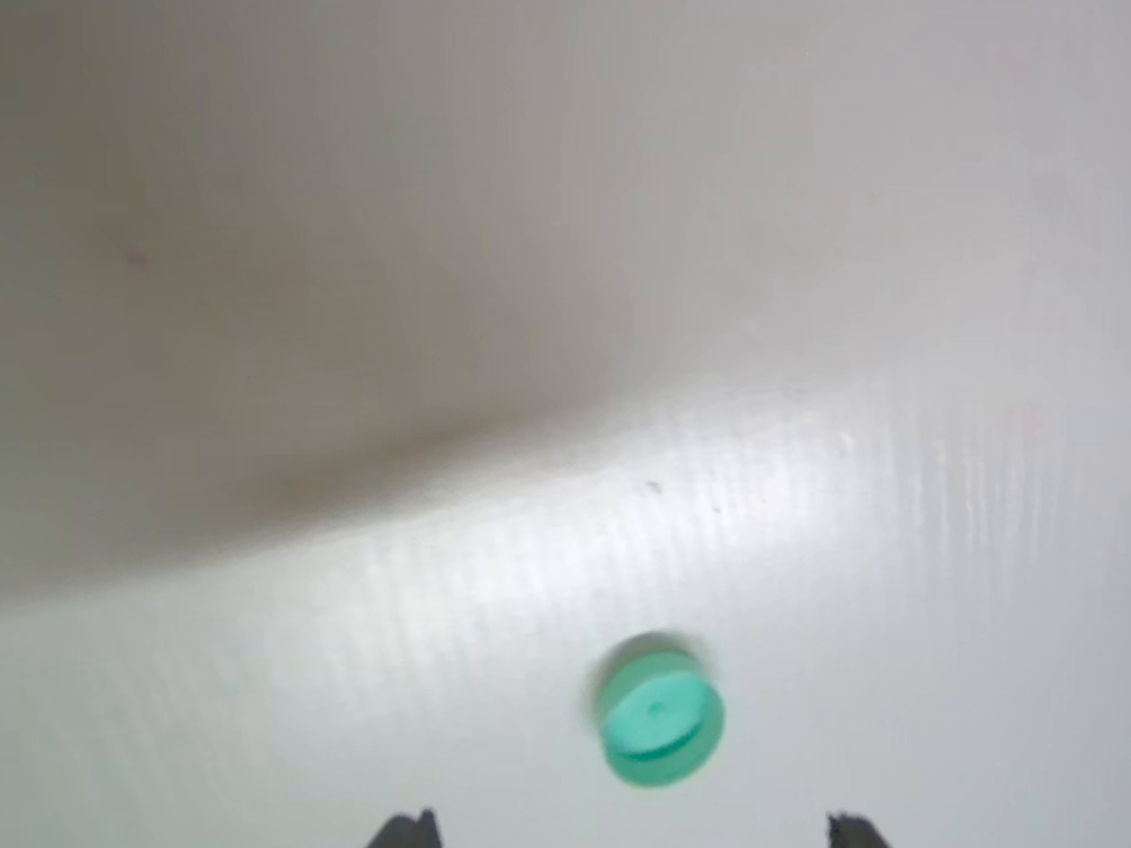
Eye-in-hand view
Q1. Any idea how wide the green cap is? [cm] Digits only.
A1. 2.5

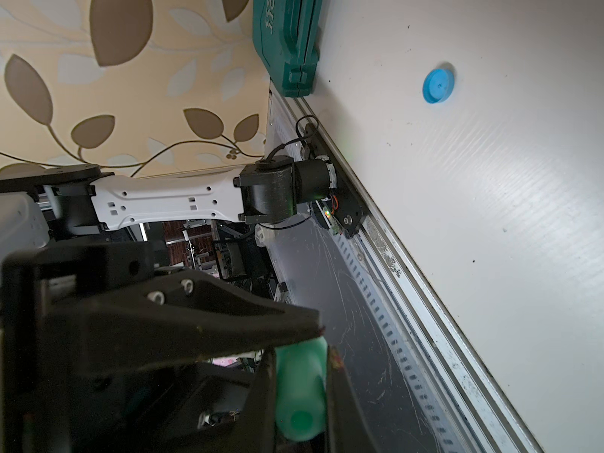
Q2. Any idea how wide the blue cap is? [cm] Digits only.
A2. 2.5

